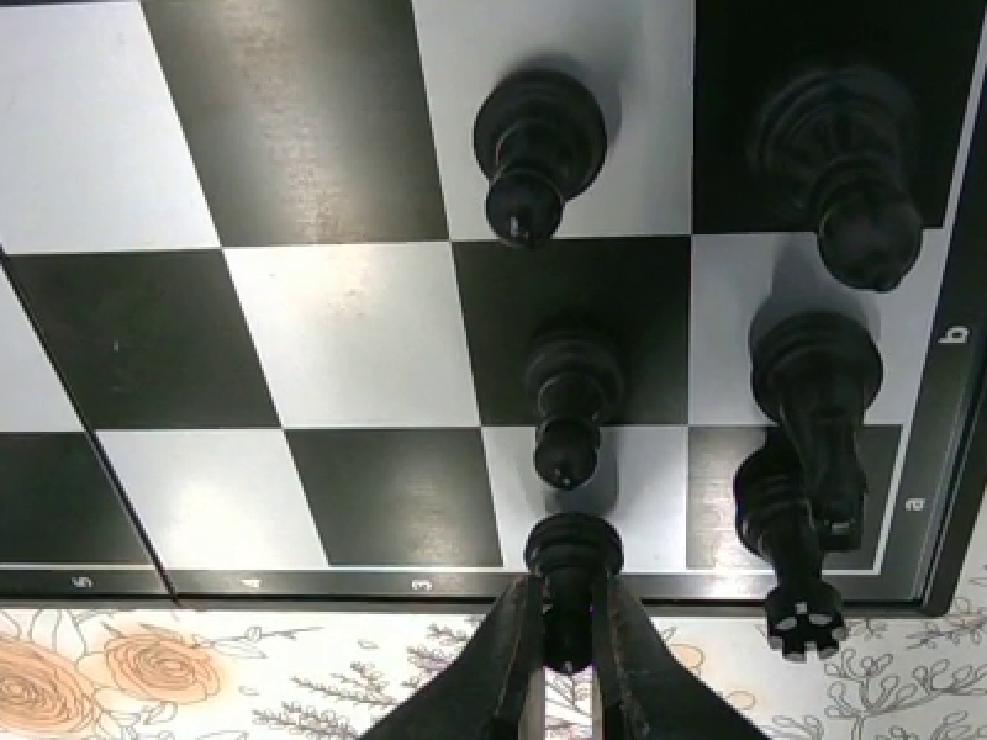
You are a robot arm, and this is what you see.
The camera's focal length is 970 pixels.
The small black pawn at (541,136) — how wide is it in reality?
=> Around 1.5 cm across.
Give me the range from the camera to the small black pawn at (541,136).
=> It's 10.9 cm away.
